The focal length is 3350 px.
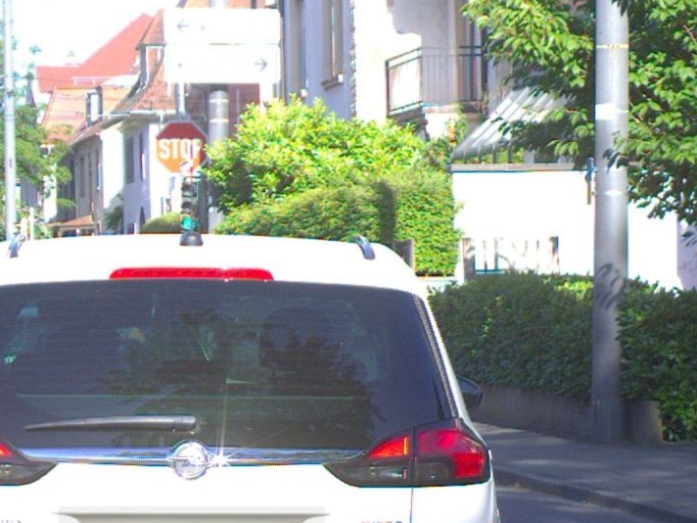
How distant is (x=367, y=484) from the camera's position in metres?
8.86

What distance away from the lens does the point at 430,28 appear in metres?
60.6

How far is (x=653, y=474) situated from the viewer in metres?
24.7

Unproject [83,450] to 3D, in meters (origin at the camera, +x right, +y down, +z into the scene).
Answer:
(-0.69, 0.49, 8.79)

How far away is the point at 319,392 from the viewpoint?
8916mm

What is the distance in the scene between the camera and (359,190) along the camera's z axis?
4307cm

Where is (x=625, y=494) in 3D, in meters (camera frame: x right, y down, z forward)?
(1.88, 1.57, 22.88)

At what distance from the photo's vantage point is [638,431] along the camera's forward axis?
28.0 m

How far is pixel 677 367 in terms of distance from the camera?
27799 millimetres

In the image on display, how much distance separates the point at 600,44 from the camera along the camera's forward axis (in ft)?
92.7

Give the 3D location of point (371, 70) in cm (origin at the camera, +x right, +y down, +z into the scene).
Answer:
(43, -355, 6265)

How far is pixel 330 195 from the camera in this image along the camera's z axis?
44.4 metres

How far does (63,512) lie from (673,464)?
16893mm
